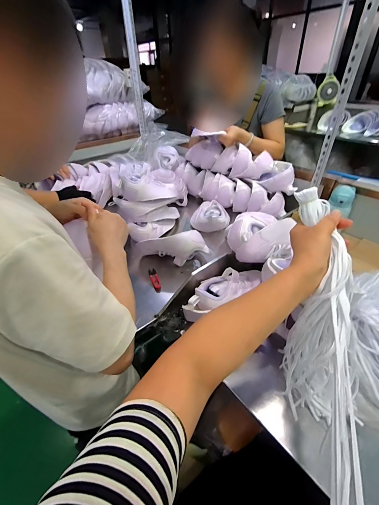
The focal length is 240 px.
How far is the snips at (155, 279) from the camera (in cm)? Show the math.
Edges: (151, 269), (159, 293)
True size ≈ 7.5 cm
Size in the image = √((159 - 151)² + (293 - 269)²) = 25 px
Depth = focal length · true size / size in the image = 240 · 7.5 / 25 = 72.0 cm
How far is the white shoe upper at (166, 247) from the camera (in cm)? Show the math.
Edges: (132, 260), (205, 243)
True size ≈ 24.2 cm
Size in the image = √((205 - 132)² + (260 - 243)²) = 75 px
Depth = focal length · true size / size in the image = 240 · 24.2 / 75 = 77.4 cm
